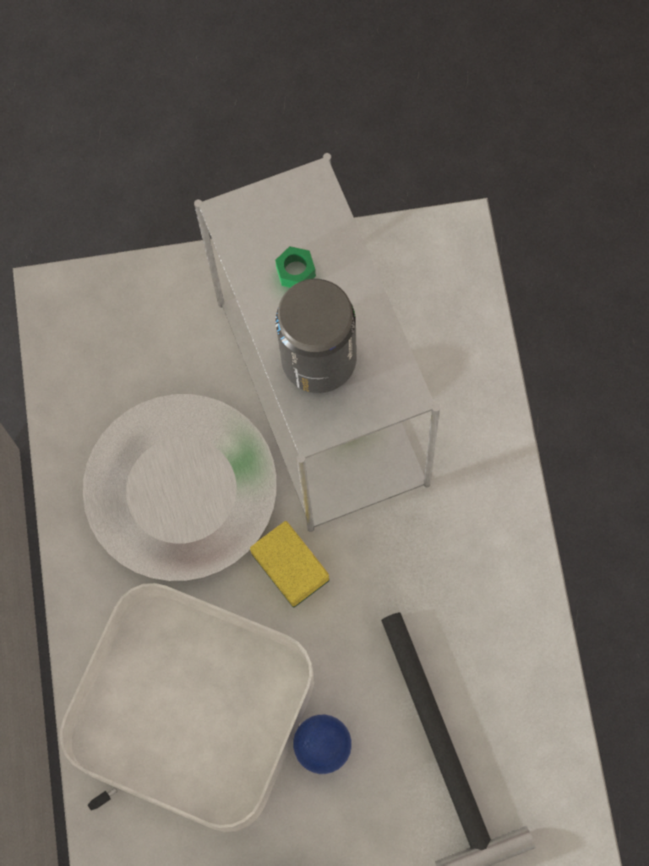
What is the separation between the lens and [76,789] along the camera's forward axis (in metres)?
1.83

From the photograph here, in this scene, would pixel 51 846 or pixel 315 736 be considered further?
pixel 51 846

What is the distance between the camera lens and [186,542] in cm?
191.3

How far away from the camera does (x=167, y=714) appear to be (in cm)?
185.1

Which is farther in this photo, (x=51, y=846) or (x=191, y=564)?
(x=51, y=846)

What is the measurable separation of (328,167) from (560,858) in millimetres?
816

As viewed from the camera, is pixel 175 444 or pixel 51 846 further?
pixel 51 846

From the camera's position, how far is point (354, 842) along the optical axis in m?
1.80

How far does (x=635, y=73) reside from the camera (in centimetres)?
292.9

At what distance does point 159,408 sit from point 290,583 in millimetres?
277

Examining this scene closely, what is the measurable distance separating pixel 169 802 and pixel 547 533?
1.791ft

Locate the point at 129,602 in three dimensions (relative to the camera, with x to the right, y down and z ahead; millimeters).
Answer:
(-229, 199, 1867)

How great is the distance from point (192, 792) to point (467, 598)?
0.39 meters

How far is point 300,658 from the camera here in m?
1.87

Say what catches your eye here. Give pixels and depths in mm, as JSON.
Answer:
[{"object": "ball", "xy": [322, 744], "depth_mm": 1772}, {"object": "hammer", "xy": [450, 762], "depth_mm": 1803}]

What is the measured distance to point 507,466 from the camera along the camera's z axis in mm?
1936

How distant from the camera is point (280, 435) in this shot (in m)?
1.95

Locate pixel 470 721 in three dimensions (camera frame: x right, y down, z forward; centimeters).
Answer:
(16.9, 33.5, 184.1)
